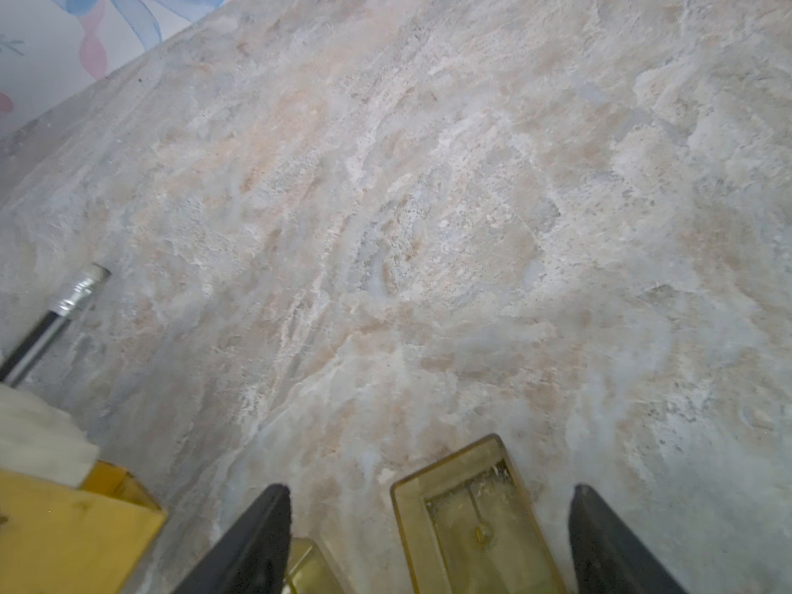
Advance the TCP 6.9 cm along its approach direction: would it remain short of the yellow translucent rectangular plastic tray seen at (470, 539)?
no

How should I move — left/right, up/down — so the gripper aims at the yellow translucent rectangular plastic tray seen at (470, 539)? Use a full sentence.
To face the yellow translucent rectangular plastic tray seen at (470, 539) head-on, the hand should translate 1.3 cm right and 6.6 cm down.

